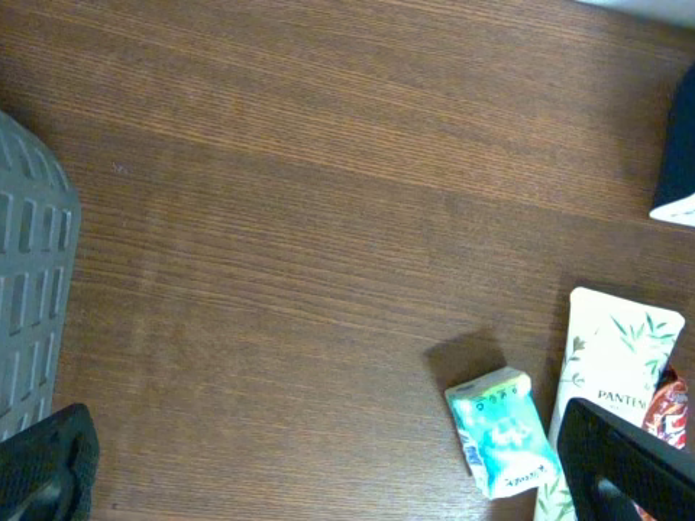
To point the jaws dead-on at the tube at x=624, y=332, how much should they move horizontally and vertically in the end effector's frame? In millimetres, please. The alignment correction needed for the tube at x=624, y=332 in the gripper frame is 197 millimetres to the right and 108 millimetres down.
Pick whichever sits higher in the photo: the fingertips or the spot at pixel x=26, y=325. The spot at pixel x=26, y=325 is higher in the photo.
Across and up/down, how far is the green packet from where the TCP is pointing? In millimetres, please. Along its own axes, the gripper should go toward the green packet by 115 millimetres to the right and 171 millimetres down.
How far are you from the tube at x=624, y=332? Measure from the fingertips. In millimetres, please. The gap between the jaw tips and the tube at x=624, y=332 is about 295 millimetres.
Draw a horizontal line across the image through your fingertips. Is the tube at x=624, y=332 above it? Yes.
